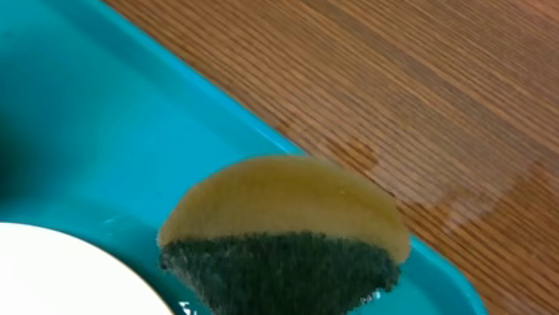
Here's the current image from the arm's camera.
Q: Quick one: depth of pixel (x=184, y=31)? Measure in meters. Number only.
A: 0.240
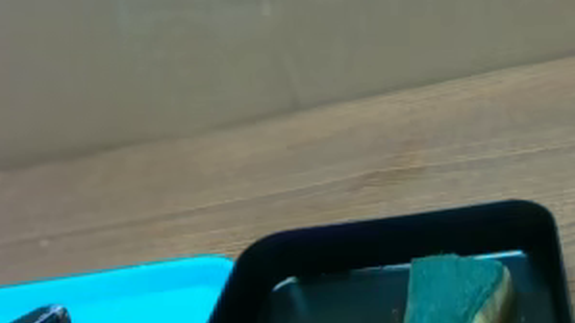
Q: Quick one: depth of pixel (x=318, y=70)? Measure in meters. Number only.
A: 0.641
